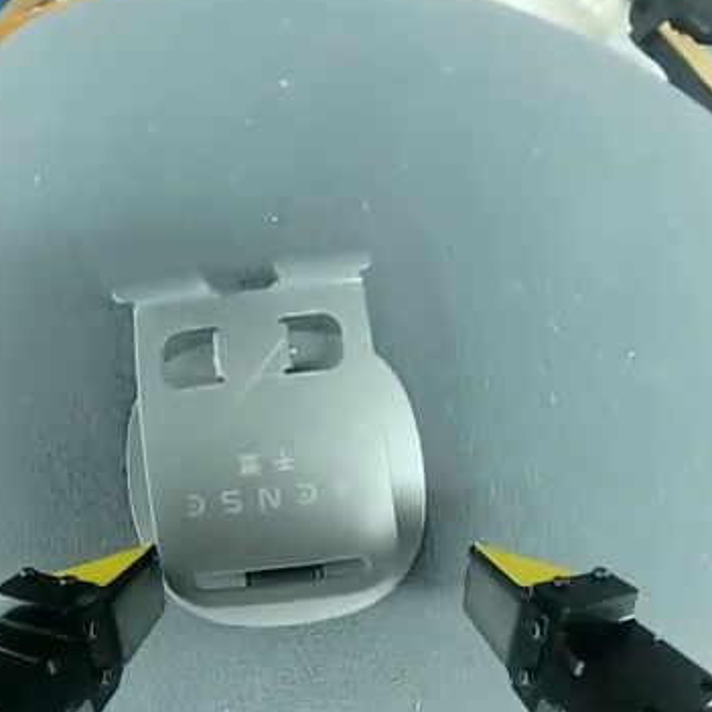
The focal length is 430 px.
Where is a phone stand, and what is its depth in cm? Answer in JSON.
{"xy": [272, 493], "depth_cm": 9.9}
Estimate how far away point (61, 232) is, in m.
0.121
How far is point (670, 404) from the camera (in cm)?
12.7
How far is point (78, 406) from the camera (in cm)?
11.8
